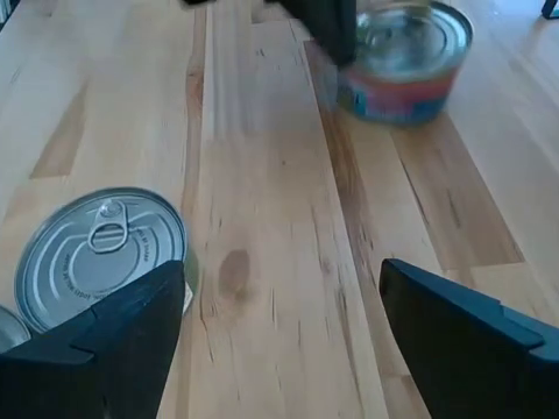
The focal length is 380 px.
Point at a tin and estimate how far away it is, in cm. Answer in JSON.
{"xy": [414, 34], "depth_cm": 25.1}
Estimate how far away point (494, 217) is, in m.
0.212
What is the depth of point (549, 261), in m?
0.194
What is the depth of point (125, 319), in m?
0.070
